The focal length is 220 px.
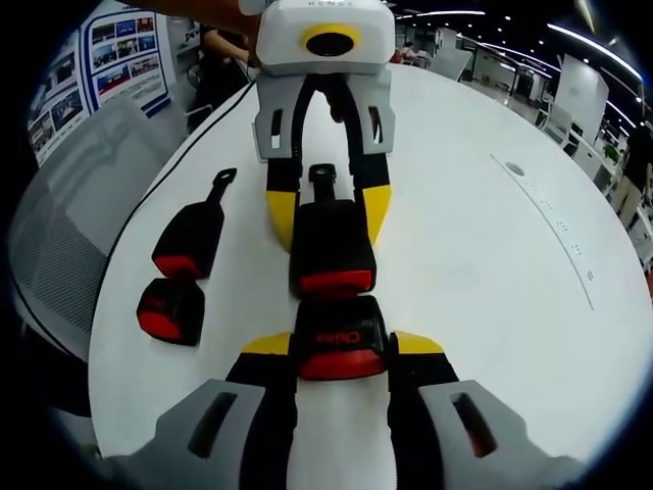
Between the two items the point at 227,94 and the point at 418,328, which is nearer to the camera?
the point at 418,328

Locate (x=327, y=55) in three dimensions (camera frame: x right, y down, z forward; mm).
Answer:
(-4, -104, 89)

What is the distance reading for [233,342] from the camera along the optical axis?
120 millimetres

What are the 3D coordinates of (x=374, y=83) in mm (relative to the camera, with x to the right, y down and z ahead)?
(28, -105, 114)

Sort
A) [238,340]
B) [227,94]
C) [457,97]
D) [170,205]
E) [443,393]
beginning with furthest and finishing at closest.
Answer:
[227,94], [457,97], [170,205], [238,340], [443,393]

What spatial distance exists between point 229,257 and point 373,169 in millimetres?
132

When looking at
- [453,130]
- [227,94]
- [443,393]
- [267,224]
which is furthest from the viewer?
[227,94]

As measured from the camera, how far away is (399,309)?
134 mm

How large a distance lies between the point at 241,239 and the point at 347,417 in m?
0.16

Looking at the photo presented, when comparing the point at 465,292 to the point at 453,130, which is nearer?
the point at 465,292

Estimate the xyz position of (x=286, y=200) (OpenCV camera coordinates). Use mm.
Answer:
(-33, -28, 146)

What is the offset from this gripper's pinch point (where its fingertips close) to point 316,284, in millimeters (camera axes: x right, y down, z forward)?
(-14, -36, -2)

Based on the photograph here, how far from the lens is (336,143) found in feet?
0.90

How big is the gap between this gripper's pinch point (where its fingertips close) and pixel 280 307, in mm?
45

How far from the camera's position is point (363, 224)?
152 mm

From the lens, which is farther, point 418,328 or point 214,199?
point 214,199

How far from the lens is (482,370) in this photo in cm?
9.9

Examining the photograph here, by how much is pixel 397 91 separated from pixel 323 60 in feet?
1.84

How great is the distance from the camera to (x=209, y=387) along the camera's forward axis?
5.2 cm

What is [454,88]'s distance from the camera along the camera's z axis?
2.178 feet

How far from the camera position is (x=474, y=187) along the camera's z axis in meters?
0.22

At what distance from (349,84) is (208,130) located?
406 millimetres

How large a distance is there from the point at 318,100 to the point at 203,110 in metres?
0.98

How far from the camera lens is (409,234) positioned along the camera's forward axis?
173 millimetres

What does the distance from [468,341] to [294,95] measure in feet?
0.66

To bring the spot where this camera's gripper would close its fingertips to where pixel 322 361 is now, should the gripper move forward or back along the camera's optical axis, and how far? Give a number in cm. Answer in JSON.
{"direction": "back", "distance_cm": 3.0}

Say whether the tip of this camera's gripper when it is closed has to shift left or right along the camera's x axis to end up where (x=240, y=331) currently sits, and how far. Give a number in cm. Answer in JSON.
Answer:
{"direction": "left", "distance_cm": 6.6}
